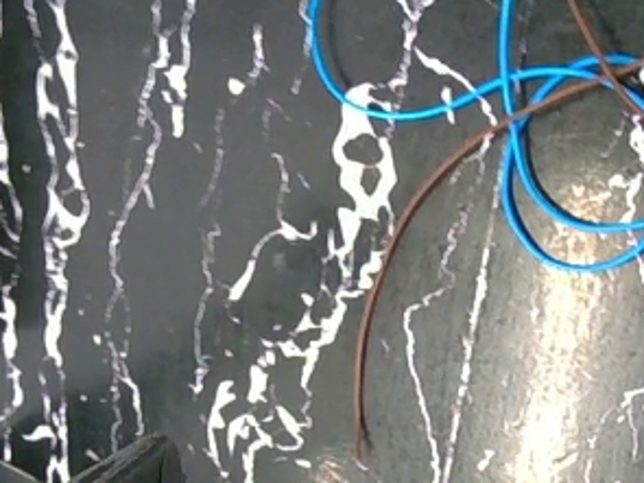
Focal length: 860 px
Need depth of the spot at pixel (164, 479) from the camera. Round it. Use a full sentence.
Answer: The spot at pixel (164, 479) lies at roughly 14 centimeters from the camera.
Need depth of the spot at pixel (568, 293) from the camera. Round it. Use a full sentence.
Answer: The spot at pixel (568, 293) lies at roughly 25 centimeters from the camera.
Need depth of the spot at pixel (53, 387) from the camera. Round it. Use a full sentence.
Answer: The spot at pixel (53, 387) lies at roughly 41 centimeters from the camera.
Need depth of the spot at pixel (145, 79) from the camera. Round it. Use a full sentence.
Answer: The spot at pixel (145, 79) lies at roughly 36 centimeters from the camera.
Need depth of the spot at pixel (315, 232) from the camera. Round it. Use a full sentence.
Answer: The spot at pixel (315, 232) lies at roughly 31 centimeters from the camera.
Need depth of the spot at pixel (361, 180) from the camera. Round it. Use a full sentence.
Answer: The spot at pixel (361, 180) lies at roughly 30 centimeters from the camera.
